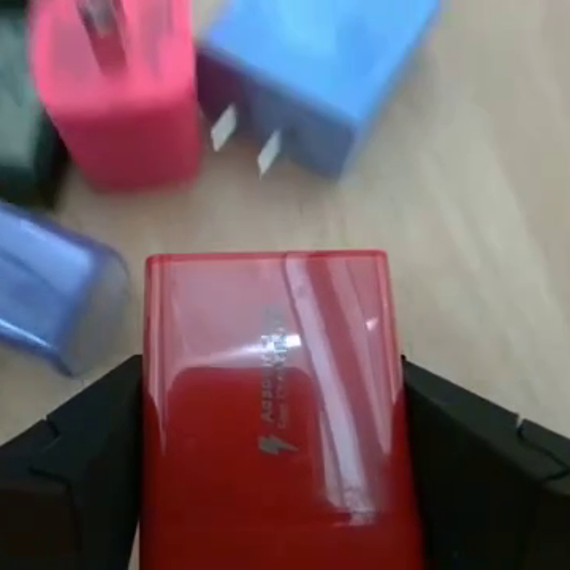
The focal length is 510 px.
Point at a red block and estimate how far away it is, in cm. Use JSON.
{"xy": [279, 491], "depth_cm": 8.0}
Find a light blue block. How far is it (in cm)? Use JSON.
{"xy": [303, 60], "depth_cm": 12.0}
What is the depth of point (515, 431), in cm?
7.0
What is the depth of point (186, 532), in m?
0.078
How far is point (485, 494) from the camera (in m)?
0.068
